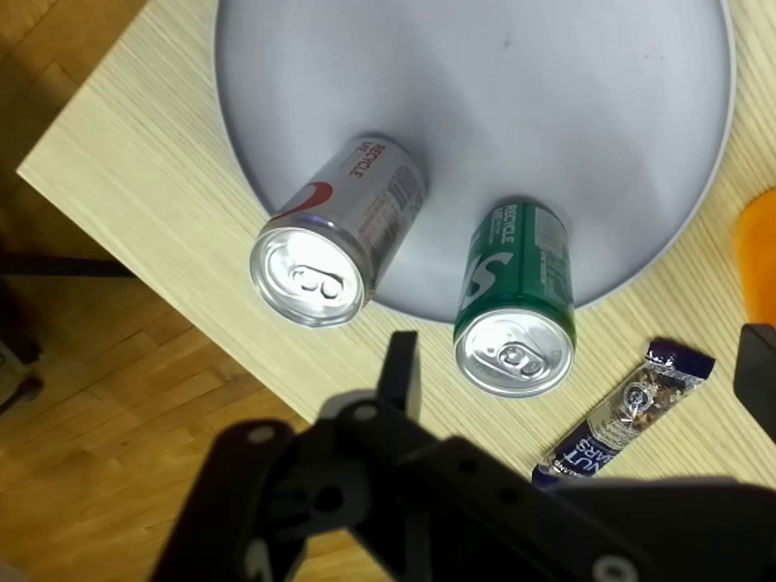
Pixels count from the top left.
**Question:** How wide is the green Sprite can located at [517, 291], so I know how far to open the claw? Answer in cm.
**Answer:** 5.2

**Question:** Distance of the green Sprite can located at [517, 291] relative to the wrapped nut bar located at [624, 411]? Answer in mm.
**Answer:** 178

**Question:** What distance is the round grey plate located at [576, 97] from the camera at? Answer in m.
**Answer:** 0.300

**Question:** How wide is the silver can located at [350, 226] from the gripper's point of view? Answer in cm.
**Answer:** 5.3

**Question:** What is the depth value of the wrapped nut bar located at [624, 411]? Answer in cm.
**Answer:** 39.4

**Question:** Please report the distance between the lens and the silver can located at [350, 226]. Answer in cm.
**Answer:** 25.4

